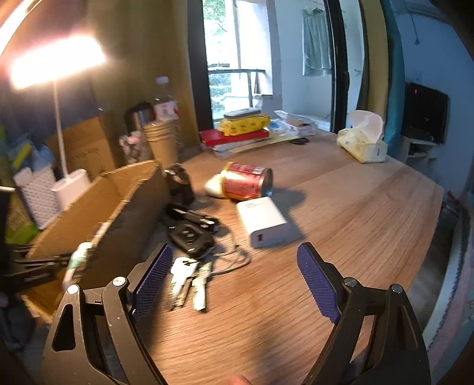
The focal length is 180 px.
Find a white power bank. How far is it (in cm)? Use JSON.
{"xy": [265, 222], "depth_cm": 19.7}
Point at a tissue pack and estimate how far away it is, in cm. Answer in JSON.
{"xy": [363, 139], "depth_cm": 34.7}
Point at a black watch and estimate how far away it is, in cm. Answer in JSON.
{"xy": [179, 183], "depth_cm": 24.1}
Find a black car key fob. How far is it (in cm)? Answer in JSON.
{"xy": [190, 238], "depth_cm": 20.0}
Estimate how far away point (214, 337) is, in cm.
11.8
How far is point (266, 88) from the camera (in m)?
2.050
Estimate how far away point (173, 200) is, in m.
0.290
